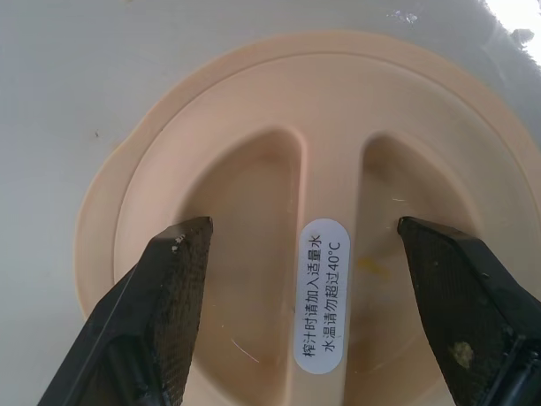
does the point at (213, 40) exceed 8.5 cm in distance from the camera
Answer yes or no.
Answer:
Yes.
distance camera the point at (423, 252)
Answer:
Approx. 9.1 cm.
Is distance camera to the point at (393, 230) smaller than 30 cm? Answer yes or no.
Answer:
Yes.
